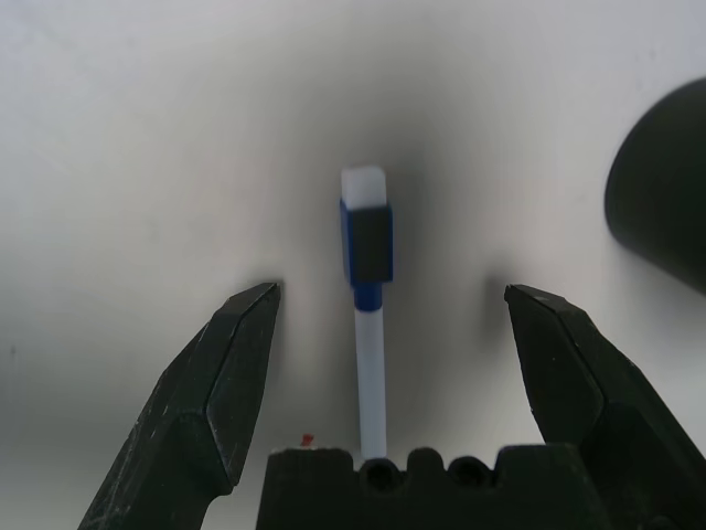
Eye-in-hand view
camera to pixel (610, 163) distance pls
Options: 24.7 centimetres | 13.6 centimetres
13.6 centimetres
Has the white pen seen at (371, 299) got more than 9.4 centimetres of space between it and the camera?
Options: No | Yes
Yes
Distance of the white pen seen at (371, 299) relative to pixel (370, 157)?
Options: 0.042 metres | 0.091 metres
0.042 metres
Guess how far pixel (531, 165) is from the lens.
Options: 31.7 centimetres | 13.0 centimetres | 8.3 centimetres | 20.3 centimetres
13.0 centimetres
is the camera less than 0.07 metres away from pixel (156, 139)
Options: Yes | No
No
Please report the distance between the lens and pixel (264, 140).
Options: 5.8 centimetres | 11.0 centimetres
11.0 centimetres
